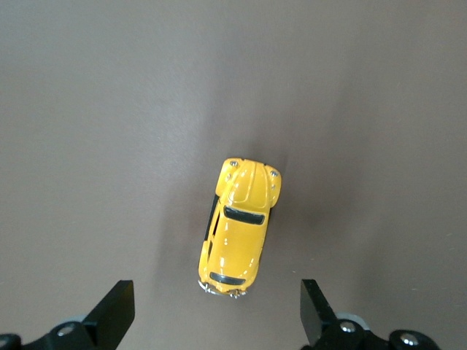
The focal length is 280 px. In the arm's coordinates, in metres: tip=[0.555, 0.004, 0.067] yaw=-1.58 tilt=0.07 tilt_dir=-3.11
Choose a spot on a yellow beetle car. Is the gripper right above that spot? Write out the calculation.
Yellow beetle car: at (249, 184)
Going straight down, the gripper lands at: (221, 253)
Gap right in the picture ≈ 0.022 m
Gap up in the picture ≈ 0.050 m
Picture right, in the arm's axes = (cos(yaw), sin(yaw)) = (cos(-1.58), sin(-1.58)) = (-0.009, -1.000)
Picture up, in the arm's axes = (-sin(yaw), cos(yaw)) = (1.000, -0.009)
Move = gap right * picture right + gap up * picture up = 0.022 * (-0.009, -1.000) + 0.050 * (1.000, -0.009) = (0.050, -0.022) m
Target = tip + move = (0.555, 0.004) + (0.050, -0.022) = (0.605, -0.018) m
Length of the move = sqrt(0.050^2 + (-0.022)^2) = 0.055 m
Lined up (within 0.02 m)? 0.055 >= 0.02, so no
